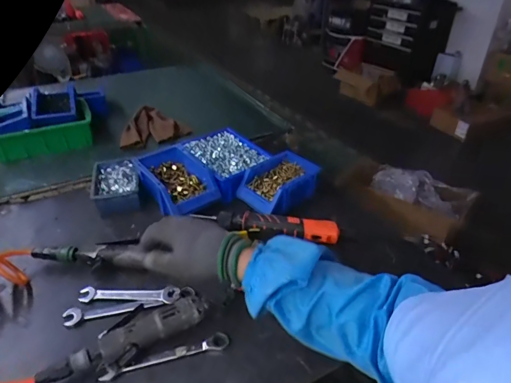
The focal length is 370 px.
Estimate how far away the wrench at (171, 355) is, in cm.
50.0
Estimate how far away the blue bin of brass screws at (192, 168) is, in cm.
78.2
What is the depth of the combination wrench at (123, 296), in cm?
58.2
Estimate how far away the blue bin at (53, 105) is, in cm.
96.9
